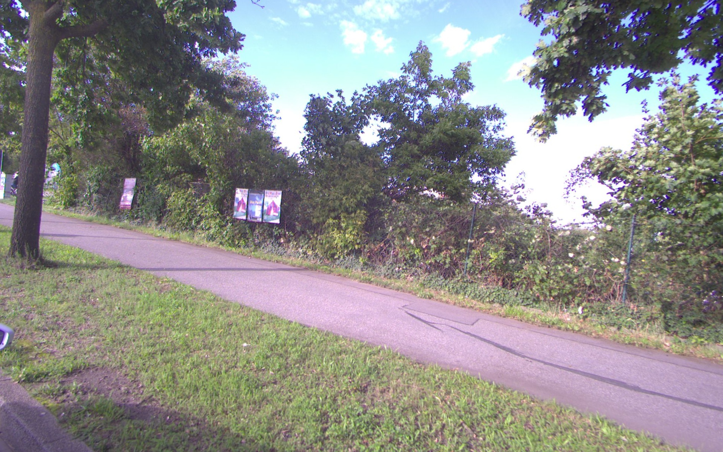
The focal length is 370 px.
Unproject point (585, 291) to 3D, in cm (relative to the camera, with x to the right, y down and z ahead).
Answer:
(408, 98, 682)

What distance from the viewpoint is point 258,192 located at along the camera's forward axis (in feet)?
34.4

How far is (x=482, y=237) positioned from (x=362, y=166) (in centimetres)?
309

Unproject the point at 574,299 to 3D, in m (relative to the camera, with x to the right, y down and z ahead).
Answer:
(3.73, 1.07, 6.57)

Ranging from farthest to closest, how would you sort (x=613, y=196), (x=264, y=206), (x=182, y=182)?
(x=182, y=182)
(x=264, y=206)
(x=613, y=196)

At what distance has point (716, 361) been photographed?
5097 mm

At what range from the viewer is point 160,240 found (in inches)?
452

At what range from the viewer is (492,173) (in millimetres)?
9666

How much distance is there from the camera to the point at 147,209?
44.2ft

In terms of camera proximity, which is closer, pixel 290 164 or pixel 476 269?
pixel 476 269

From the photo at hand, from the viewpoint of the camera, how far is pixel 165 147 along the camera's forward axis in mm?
11504

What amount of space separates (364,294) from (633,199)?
5.80 meters

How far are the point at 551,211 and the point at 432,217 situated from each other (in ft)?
8.27

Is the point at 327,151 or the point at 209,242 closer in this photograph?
the point at 327,151

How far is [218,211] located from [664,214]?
36.5ft

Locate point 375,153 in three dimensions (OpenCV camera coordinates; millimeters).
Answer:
(324, -2129, 9997)

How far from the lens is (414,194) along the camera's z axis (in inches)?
399

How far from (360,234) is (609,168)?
5530mm

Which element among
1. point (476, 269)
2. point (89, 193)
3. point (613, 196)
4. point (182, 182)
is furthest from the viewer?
point (89, 193)

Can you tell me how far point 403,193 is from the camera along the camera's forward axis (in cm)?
908

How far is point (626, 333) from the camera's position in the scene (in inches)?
232

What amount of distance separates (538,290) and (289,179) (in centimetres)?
737
